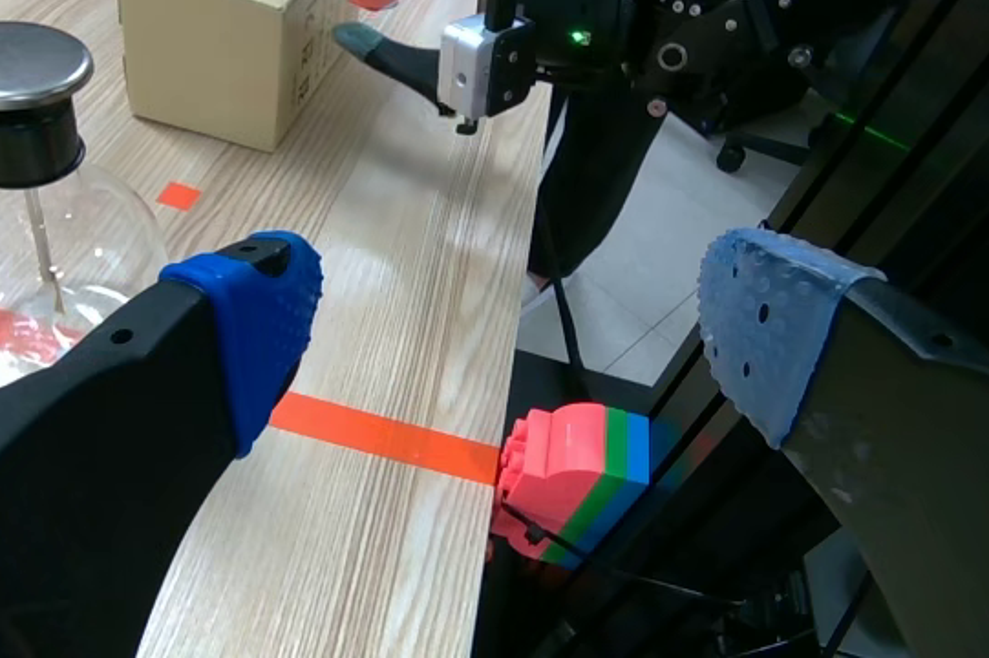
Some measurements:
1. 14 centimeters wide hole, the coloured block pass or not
yes
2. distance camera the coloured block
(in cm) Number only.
29.3
